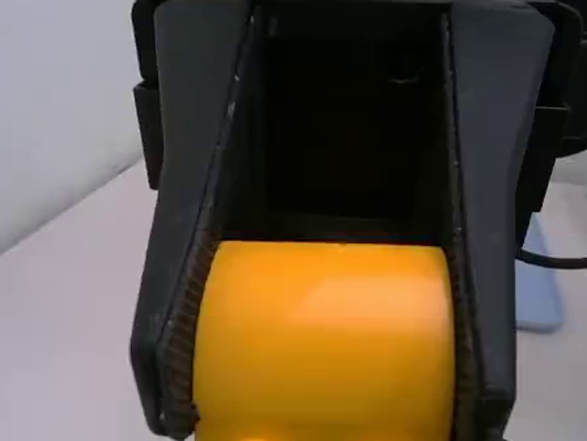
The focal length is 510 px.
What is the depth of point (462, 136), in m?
0.075
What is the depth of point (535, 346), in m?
0.484
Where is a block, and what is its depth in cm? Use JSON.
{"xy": [323, 321], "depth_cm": 6.4}
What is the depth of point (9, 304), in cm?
46.2
